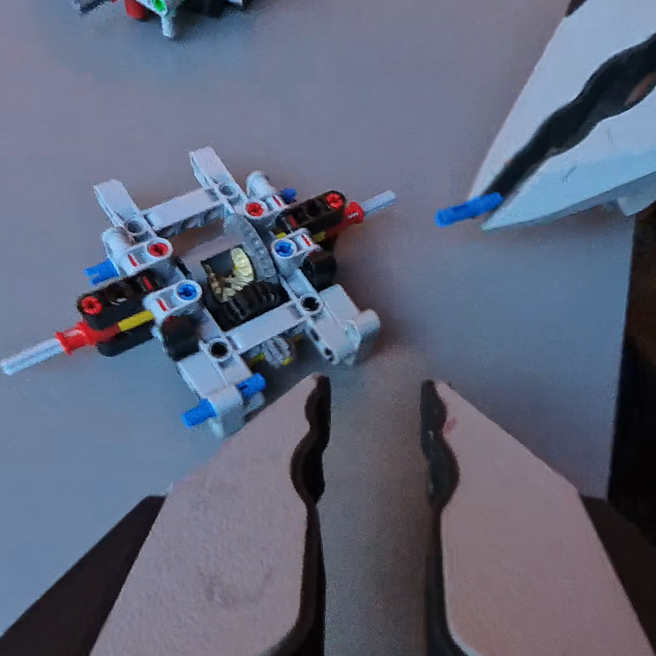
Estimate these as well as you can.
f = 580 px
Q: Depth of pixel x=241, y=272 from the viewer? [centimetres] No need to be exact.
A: ~19 cm
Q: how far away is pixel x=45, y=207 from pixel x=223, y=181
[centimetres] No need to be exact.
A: ~6 cm
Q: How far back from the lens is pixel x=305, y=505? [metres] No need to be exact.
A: ~0.09 m
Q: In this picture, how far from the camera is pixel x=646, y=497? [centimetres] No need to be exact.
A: ~26 cm
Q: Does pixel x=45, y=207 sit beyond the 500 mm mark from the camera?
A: no
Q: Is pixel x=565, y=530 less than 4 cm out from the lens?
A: no
